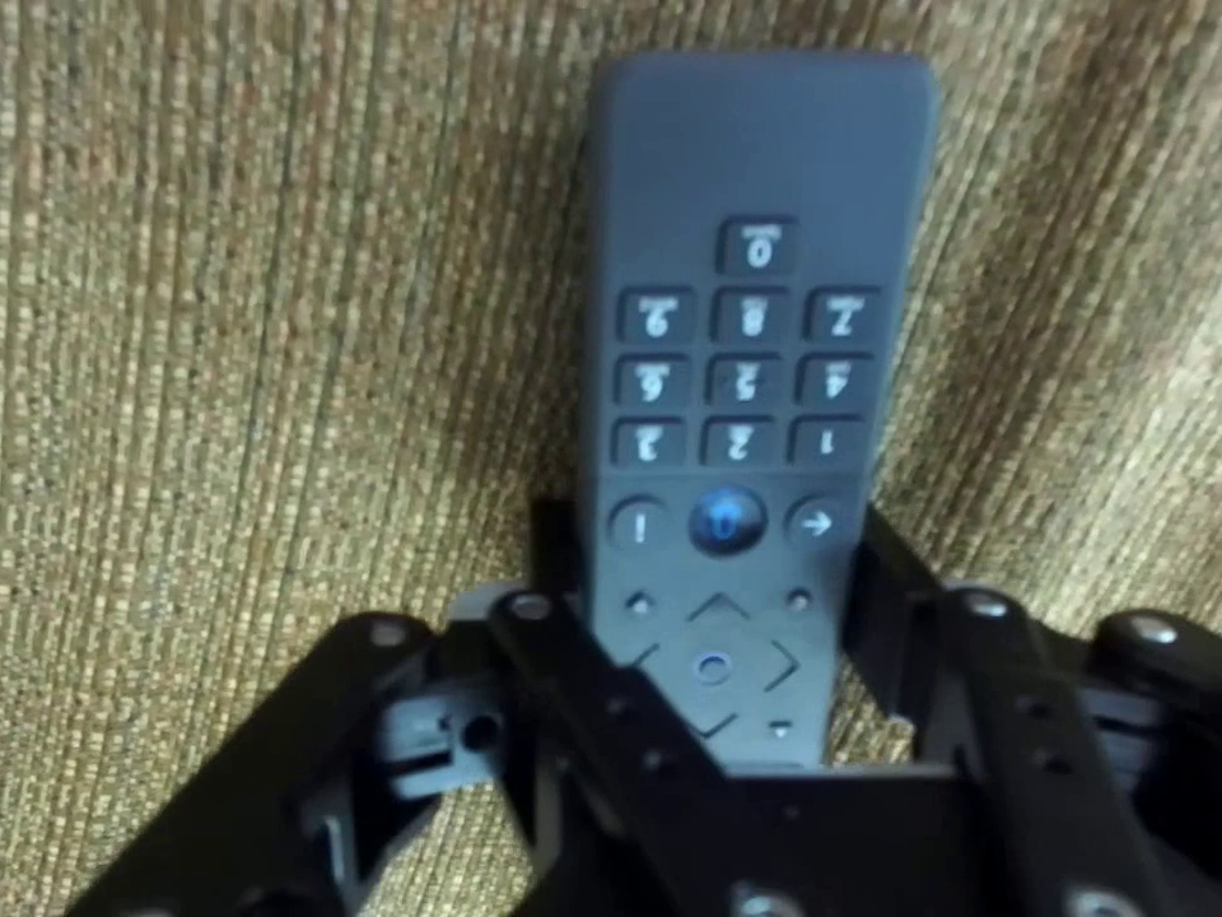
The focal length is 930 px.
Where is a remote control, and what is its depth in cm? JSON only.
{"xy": [756, 148], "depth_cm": 11.8}
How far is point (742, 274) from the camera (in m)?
0.12
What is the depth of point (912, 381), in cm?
15.5
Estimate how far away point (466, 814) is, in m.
0.18
